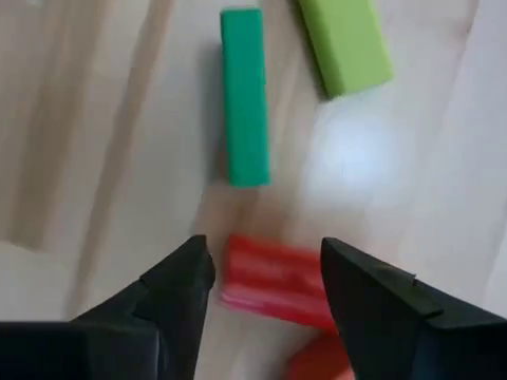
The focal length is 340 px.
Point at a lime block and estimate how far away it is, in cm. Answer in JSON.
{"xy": [345, 43], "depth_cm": 13.1}
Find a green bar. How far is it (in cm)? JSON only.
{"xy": [245, 96], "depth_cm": 12.0}
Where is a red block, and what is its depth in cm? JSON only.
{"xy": [274, 277], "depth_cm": 13.0}
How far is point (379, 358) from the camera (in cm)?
7.1
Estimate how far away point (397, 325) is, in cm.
6.4
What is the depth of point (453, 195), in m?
0.15
